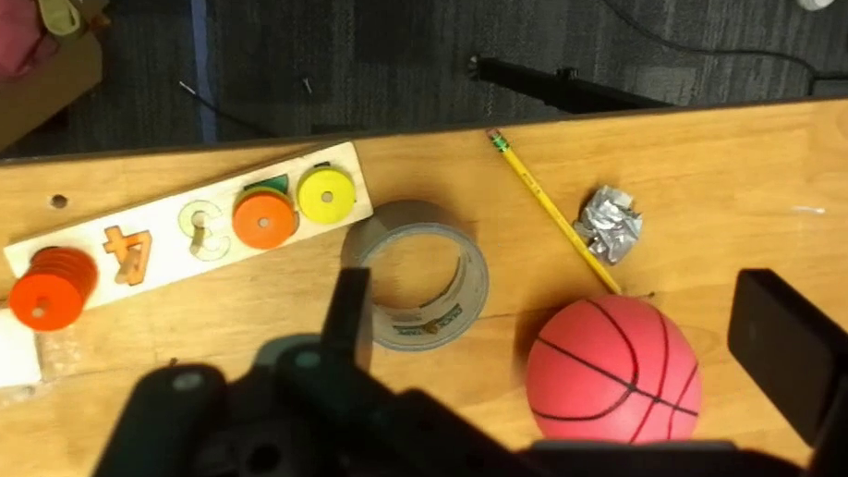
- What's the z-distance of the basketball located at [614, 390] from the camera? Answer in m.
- around 0.431 metres
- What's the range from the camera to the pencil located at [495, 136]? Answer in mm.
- around 454 millimetres
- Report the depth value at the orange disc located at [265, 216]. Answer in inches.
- around 15.9 inches
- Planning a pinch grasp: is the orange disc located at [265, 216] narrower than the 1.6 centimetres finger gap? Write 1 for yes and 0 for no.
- 0
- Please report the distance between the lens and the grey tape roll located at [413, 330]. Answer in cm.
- around 45.7 centimetres
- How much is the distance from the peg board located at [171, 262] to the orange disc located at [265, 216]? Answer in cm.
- around 7.3 centimetres
